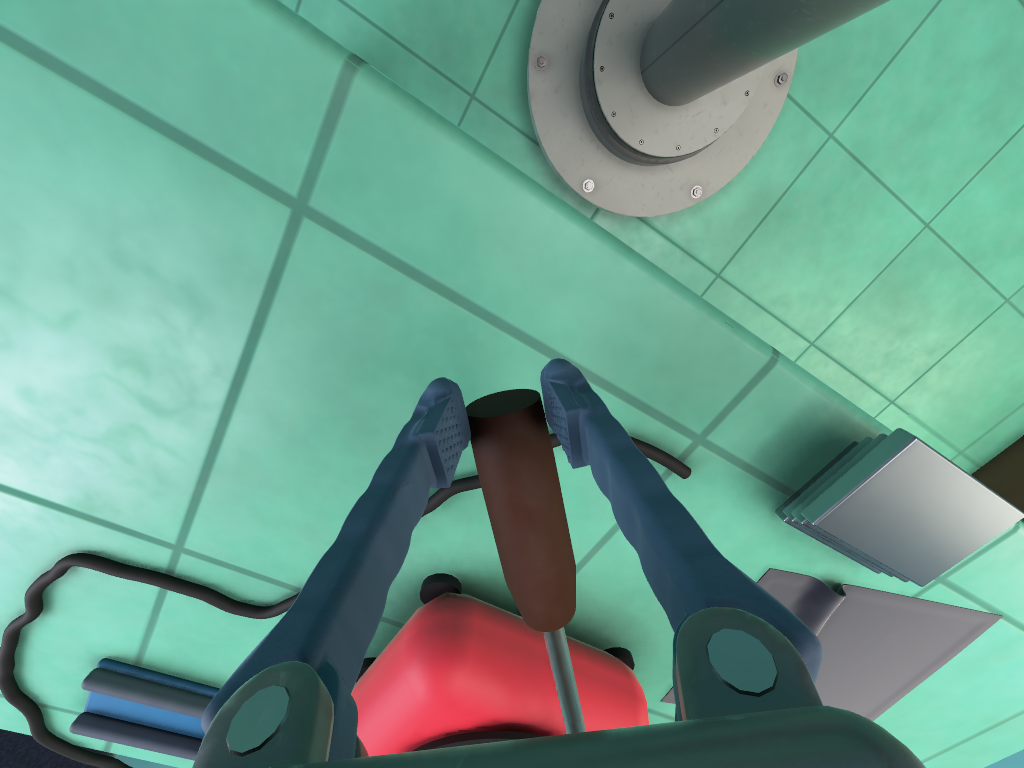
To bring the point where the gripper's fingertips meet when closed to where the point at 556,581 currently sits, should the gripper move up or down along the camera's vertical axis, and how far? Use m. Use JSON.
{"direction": "down", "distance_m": 0.087}

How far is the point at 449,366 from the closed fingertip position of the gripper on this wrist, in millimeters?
95

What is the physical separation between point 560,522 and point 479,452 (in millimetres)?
53

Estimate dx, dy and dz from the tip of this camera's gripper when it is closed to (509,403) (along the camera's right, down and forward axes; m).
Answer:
(0.002, 0.001, 0.002)

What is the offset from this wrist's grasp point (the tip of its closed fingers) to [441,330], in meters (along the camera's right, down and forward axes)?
(-0.042, -0.042, 0.074)

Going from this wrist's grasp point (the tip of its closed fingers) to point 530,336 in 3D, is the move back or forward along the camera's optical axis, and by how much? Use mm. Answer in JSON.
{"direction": "forward", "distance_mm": 77}

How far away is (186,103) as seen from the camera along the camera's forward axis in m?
0.197

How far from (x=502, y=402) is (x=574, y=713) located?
0.192 meters

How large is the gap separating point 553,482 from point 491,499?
30 mm

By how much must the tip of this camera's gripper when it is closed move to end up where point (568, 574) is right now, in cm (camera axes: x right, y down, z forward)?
(3.1, 8.5, 1.7)

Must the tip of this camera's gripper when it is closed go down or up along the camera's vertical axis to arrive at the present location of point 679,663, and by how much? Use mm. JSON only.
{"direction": "down", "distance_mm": 35}

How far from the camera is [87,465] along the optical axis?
11.31 inches

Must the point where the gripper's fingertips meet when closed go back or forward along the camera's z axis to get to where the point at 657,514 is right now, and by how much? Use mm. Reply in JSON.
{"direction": "back", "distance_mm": 86}

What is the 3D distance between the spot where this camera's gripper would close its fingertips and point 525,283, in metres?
0.094

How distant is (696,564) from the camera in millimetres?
78

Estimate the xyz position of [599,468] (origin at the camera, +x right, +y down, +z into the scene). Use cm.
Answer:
(2.7, 2.6, 12.3)

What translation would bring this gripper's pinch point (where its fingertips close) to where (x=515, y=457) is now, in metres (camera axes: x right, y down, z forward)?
(0.005, 0.024, -0.007)

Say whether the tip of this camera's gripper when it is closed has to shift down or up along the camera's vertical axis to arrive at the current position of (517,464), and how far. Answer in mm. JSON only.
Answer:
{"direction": "down", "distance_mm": 27}

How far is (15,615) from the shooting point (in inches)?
13.90

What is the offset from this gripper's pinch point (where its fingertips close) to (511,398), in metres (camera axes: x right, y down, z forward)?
(0.003, -0.001, 0.008)
